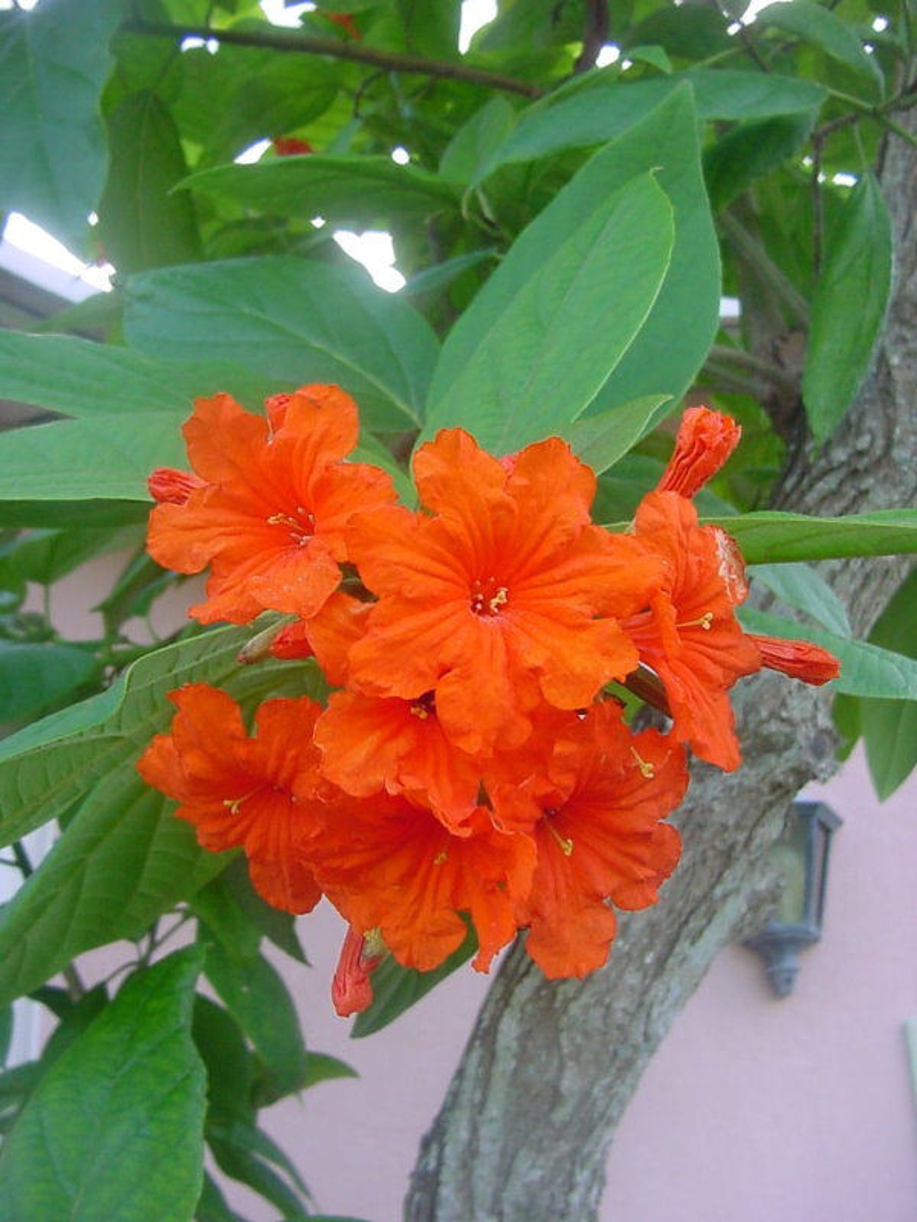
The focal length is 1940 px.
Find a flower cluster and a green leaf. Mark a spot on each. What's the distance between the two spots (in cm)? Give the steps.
Flower cluster: pixel (451, 678), depth ≈ 34.8 cm
Green leaf: pixel (644, 98), depth ≈ 49.5 cm
Gap across the image ≈ 15.1 cm
Depth gap = 49.5 − 34.8 = 14.7 cm
Distance = √(gap across the image² + depth gap²) = √(15.1² + 14.7²) = 21.1 cm
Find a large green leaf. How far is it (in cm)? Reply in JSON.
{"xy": [680, 283], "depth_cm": 43.7}
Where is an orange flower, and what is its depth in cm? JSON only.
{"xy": [495, 591], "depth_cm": 37.4}
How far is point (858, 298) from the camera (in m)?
0.518
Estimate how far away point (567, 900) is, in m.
0.392
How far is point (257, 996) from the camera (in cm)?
60.5
